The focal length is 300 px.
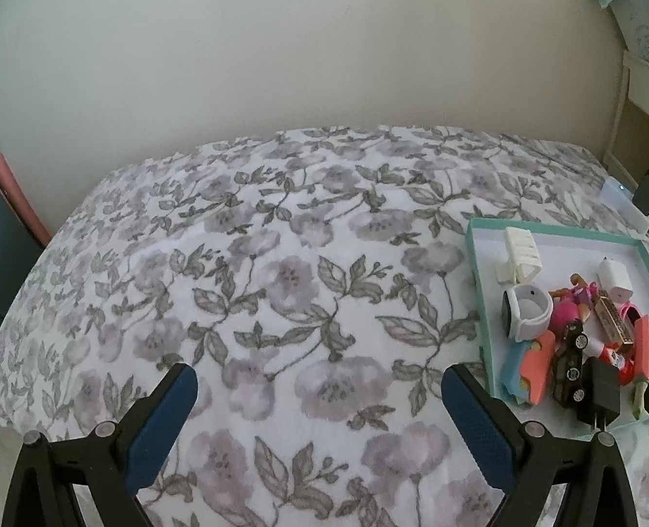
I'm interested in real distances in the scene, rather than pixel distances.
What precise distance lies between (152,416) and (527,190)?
0.486m

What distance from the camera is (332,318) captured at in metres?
0.280

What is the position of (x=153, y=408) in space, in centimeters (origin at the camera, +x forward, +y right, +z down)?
(7.1, -5.2, 4.3)

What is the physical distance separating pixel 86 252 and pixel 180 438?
44.7 centimetres

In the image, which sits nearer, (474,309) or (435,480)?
(435,480)

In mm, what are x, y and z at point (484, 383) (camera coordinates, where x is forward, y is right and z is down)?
(211, 137, 99)

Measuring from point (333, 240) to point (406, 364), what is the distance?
0.169 metres

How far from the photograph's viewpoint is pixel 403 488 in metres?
0.169

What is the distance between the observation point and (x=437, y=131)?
50.4cm

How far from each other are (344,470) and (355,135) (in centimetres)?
52.3

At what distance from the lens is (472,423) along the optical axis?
8.0cm

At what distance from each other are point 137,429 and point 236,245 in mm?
325

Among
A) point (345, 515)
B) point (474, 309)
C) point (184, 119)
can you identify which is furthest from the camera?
point (184, 119)

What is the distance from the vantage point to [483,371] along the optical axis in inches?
8.67

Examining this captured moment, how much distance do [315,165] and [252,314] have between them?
28.0 centimetres

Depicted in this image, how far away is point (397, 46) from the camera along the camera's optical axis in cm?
44.8

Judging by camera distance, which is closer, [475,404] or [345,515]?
[475,404]

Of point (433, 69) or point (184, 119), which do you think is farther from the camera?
point (184, 119)

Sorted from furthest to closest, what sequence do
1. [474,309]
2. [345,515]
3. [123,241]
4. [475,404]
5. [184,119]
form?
[184,119], [123,241], [474,309], [345,515], [475,404]

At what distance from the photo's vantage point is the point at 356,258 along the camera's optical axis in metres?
0.326

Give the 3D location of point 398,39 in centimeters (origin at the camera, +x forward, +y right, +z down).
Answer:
(43.7, 14.3, -42.9)

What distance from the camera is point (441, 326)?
257 mm

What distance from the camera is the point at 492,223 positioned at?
0.295m
